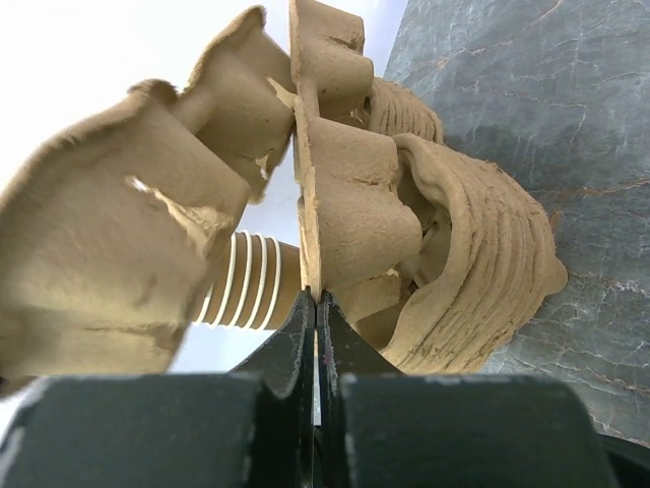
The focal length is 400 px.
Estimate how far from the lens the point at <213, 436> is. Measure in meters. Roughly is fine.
Somewhere near 0.03 m.
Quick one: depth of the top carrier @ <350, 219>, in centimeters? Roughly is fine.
About 13 cm.
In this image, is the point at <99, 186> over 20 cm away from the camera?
No
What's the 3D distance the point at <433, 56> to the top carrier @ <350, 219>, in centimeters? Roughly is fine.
Best guess: 28 cm.
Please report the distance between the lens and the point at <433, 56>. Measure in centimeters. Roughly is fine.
Looks like 35 cm.
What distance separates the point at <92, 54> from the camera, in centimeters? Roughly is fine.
Depth: 40 cm.
